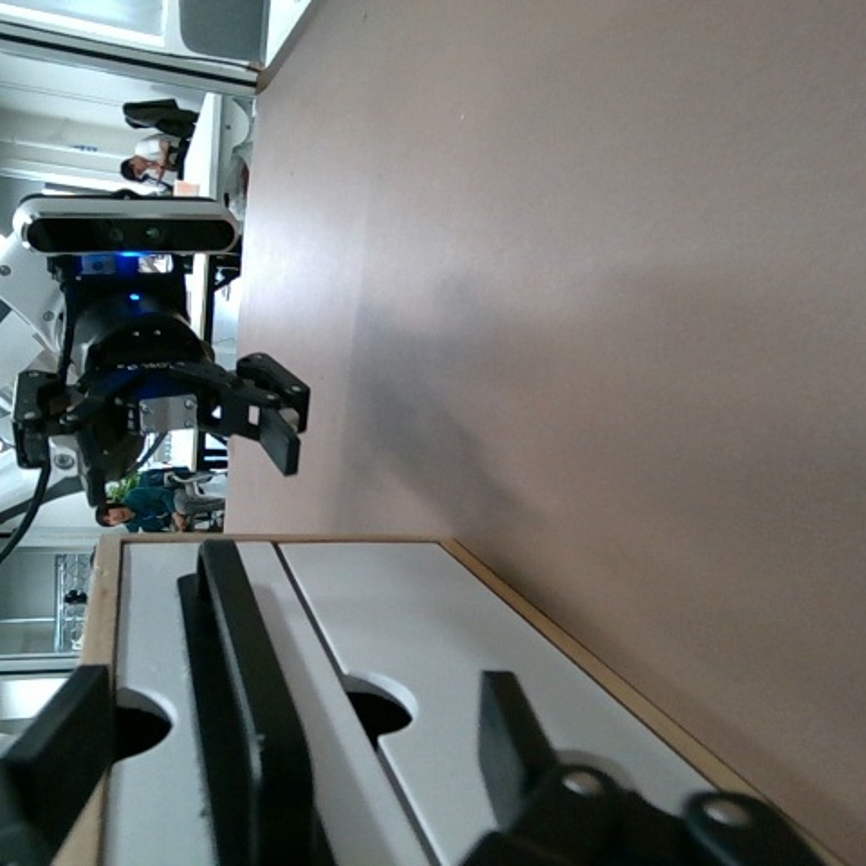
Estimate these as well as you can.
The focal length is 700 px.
| lateral correction for the handle at column 248, row 722 | 1.2 centimeters left. |
